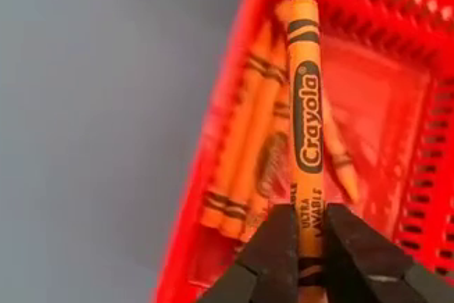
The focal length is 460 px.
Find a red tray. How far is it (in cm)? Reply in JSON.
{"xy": [432, 43], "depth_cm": 19.9}
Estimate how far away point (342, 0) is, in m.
0.185
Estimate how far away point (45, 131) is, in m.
0.177
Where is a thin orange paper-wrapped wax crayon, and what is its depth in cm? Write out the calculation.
Position in the image: (260, 49)
Opposite edges: (208, 225), (267, 21)
Span in pixels = √((267 − 208)² + (225 − 21)²) = 212 px
Real span ≈ 9.0 cm
Distance = focal length × real span / span in pixels = 460 × 9.0 / 212 = 19.5 cm
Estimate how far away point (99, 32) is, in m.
0.184
